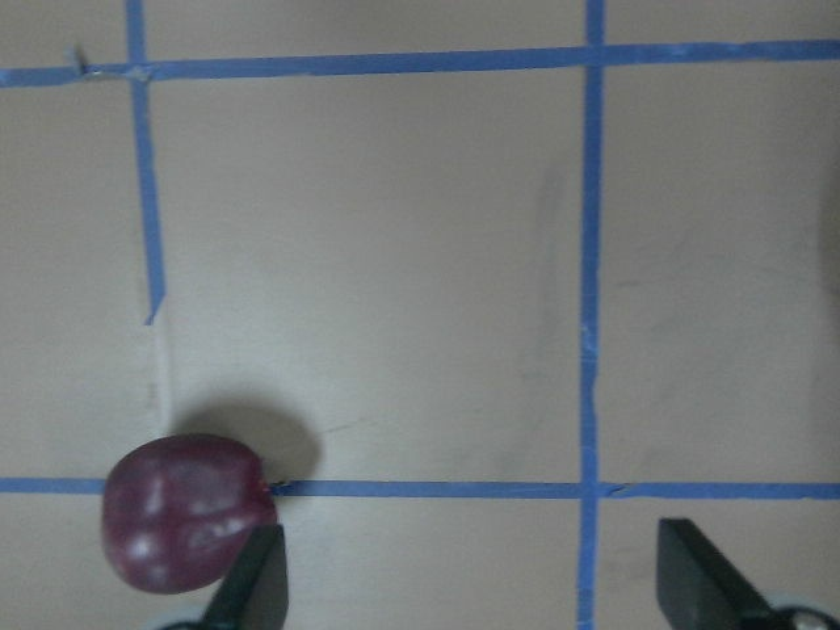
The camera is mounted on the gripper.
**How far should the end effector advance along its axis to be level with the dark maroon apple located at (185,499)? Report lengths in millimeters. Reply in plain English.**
Measured along the approach axis, the fingertips are short of the dark maroon apple located at (185,499) by 142 mm.

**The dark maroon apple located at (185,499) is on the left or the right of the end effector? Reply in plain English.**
Relative to the gripper, the dark maroon apple located at (185,499) is on the left.

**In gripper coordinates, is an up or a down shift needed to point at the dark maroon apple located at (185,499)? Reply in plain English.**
To aim directly at the dark maroon apple located at (185,499), the end effector must shift, in its own frame, down.

